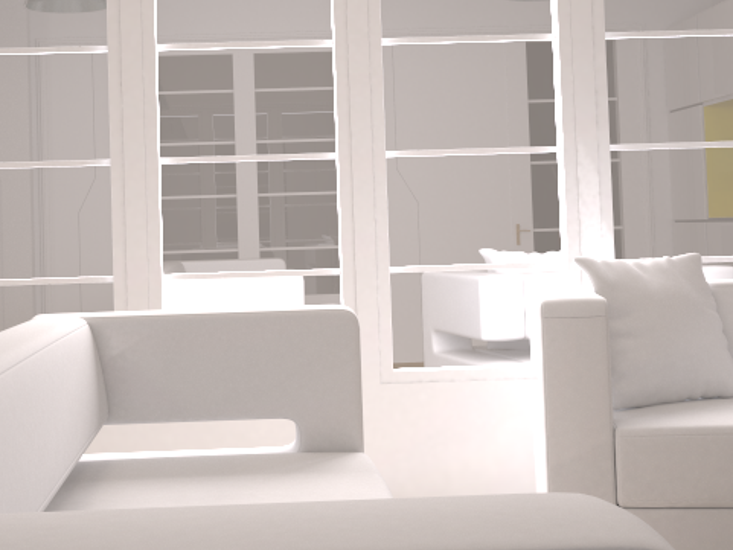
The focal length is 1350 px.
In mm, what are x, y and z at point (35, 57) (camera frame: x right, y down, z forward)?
(-1169, -768, 4678)

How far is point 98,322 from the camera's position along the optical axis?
10.6 feet

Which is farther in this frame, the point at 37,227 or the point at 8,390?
the point at 37,227

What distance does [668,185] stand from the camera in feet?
16.1

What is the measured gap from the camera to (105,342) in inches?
127

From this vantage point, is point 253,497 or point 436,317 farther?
point 436,317

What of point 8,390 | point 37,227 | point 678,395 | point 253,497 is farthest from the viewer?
point 37,227

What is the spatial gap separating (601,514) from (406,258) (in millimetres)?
3905

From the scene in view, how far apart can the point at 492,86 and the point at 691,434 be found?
167 cm

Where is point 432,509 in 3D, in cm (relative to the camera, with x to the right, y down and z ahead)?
(4, 16, 95)

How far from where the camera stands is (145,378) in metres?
3.24

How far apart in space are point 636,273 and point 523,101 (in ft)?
3.25

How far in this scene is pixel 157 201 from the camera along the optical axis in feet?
15.4

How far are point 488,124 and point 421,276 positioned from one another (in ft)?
1.95

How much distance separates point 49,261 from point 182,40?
2.99 feet

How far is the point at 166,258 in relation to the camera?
475 centimetres

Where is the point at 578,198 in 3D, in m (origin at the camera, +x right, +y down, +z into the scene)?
(0.75, -0.27, 4.83)

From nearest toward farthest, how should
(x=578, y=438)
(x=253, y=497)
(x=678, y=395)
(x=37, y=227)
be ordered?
(x=253, y=497)
(x=578, y=438)
(x=678, y=395)
(x=37, y=227)

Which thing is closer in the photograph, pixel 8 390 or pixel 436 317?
pixel 8 390

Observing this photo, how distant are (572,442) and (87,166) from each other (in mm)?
2025

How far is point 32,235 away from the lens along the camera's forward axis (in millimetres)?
4702

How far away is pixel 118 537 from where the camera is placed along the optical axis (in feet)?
2.90

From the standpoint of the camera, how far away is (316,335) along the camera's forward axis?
3.27 meters
